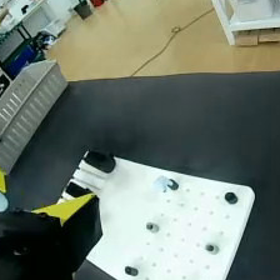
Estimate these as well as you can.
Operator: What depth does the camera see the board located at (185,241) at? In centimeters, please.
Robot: Roughly 27.8 cm from the viewpoint.
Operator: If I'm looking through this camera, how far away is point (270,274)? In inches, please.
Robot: Roughly 8.3 in.
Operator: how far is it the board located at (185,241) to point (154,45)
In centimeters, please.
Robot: Estimated: 217.4 cm.
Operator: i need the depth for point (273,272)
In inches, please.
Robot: Looks like 8.3 in.
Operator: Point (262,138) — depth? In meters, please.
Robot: Estimated at 0.304 m.
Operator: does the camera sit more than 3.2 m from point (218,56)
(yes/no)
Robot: No.
